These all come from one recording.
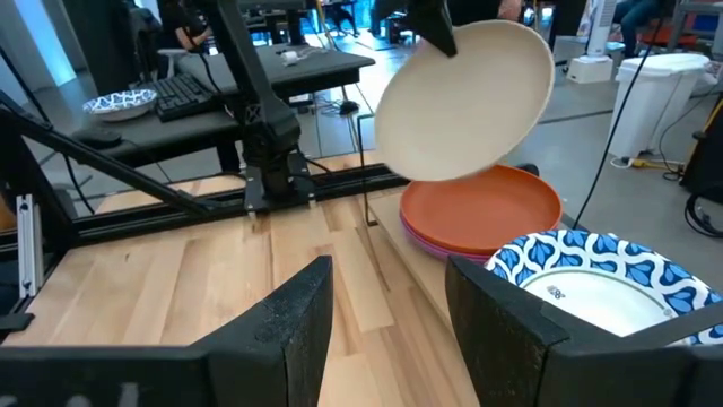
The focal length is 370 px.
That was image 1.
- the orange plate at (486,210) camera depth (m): 0.485
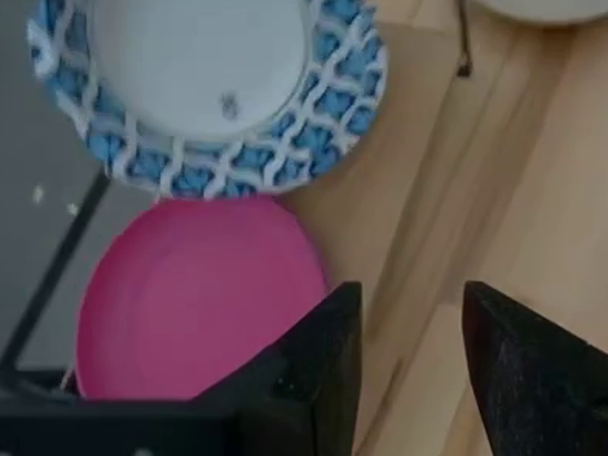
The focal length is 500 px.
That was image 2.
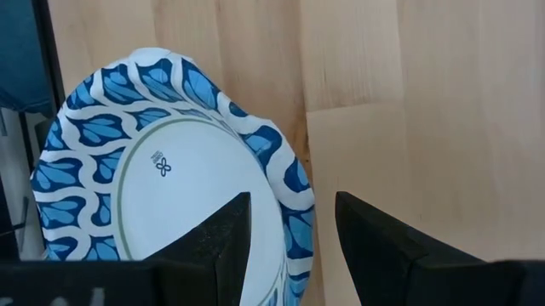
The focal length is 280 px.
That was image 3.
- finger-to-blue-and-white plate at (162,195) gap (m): 0.108
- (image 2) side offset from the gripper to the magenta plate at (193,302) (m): 0.144 to the left
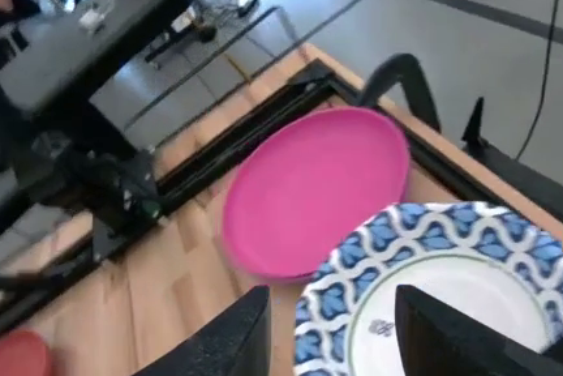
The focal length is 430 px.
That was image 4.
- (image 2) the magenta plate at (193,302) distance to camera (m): 0.367
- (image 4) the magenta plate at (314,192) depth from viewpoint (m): 0.419
